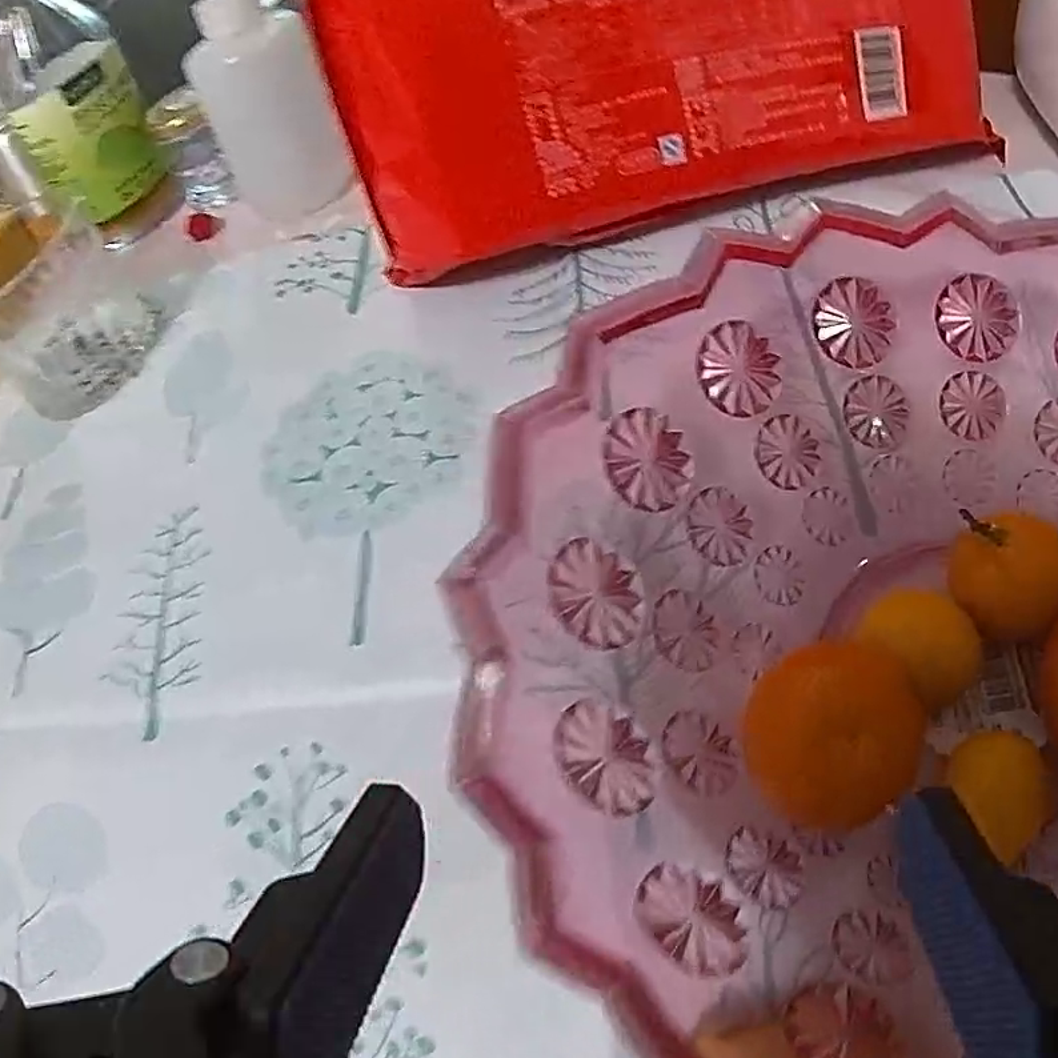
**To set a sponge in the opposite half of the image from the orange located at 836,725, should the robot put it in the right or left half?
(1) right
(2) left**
2

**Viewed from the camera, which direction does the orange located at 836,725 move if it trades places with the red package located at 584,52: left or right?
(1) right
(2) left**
2

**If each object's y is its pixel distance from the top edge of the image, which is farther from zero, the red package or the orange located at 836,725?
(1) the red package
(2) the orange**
2

